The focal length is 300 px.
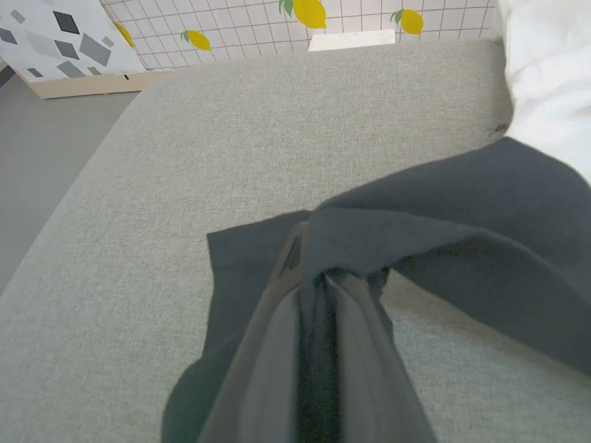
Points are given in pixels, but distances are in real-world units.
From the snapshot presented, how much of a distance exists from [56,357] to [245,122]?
238 millimetres

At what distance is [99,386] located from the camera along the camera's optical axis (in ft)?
0.626

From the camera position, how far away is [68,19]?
85.5cm

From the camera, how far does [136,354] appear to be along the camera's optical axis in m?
0.194

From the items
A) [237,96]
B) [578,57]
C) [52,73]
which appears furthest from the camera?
[52,73]

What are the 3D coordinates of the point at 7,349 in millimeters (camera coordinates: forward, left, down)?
(225, 217, 97)

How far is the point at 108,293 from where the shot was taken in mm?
223

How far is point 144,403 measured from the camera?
17.8 centimetres

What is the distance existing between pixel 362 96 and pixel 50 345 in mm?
320

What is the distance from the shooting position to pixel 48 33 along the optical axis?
901mm

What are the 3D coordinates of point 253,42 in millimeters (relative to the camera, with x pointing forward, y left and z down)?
(838, 121, -512)

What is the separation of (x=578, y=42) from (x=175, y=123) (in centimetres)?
36.7

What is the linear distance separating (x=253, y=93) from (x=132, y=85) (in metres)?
0.958

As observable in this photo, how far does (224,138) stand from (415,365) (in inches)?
9.40

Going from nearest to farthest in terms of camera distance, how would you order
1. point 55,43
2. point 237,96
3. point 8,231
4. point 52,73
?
point 237,96, point 8,231, point 55,43, point 52,73

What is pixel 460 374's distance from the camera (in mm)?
149

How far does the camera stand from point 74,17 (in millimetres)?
845

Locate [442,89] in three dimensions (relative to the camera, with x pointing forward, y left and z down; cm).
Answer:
(25.8, -13.1, -11.9)

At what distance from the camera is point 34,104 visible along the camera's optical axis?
1195 mm

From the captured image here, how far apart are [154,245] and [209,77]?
0.772 feet

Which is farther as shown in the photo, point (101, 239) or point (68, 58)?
point (68, 58)

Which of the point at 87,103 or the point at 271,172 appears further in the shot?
the point at 87,103

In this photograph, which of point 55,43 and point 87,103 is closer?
point 55,43
